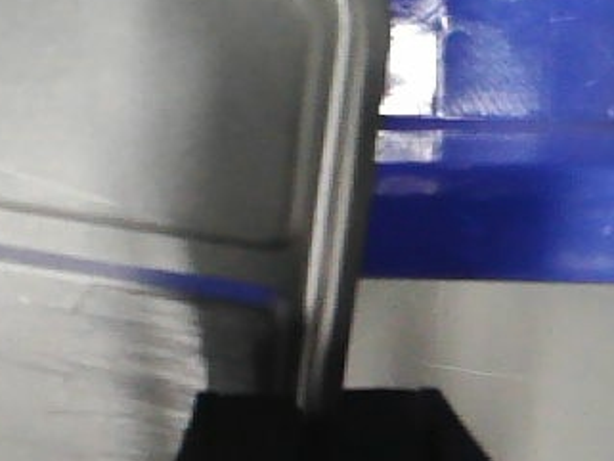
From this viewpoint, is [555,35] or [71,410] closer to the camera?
[71,410]

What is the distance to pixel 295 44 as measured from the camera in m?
0.119

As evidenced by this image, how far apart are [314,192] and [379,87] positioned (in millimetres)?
16

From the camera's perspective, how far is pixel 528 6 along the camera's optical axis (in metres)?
0.275

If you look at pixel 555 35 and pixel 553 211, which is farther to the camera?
pixel 555 35

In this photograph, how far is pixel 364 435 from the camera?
0.102m

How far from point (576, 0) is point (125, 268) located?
7.57 inches

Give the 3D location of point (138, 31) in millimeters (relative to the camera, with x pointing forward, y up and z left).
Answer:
(123, 26, 22)

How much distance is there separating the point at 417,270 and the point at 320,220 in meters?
0.025

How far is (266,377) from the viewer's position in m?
0.126

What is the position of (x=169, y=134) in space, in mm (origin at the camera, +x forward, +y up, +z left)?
(126, 13, 18)

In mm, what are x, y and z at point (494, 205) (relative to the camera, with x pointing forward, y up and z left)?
(135, 4, -27)

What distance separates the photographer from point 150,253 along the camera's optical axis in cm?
13.0

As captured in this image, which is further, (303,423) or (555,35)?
(555,35)

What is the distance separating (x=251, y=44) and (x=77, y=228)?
0.035 meters

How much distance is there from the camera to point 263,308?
12.5 cm

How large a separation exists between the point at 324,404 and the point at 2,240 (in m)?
0.053

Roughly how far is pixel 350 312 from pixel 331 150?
0.78 inches

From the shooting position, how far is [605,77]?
27.7 centimetres

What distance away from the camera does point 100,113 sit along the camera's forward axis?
0.126m

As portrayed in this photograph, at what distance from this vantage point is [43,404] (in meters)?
0.136
